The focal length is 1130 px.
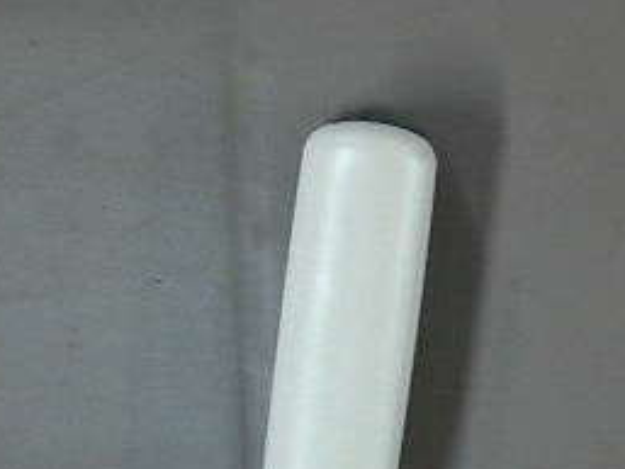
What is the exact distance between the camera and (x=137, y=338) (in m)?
0.38

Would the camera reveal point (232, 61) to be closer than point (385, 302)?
No

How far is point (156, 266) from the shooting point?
378 mm

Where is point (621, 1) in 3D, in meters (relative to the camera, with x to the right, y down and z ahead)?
(0.098, -0.075, 0.350)

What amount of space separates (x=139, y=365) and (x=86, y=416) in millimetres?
25

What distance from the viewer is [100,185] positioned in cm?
37.9

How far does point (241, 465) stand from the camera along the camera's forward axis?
1.244 feet

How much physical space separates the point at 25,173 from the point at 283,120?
85mm

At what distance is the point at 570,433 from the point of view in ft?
1.19

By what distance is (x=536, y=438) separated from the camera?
1.195 ft

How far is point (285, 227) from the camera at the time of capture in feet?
1.22

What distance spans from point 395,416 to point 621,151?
0.370 feet

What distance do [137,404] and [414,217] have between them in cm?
11.8

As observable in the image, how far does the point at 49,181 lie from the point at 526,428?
17.4 centimetres

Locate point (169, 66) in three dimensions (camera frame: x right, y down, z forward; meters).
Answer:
(-0.045, -0.054, 0.373)

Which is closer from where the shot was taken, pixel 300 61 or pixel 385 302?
pixel 385 302

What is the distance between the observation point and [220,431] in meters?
0.38

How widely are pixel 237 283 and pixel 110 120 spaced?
0.07 m

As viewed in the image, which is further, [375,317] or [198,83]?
[198,83]

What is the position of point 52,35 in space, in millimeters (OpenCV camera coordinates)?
(-83, -64, 378)

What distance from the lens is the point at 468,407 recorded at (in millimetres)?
367
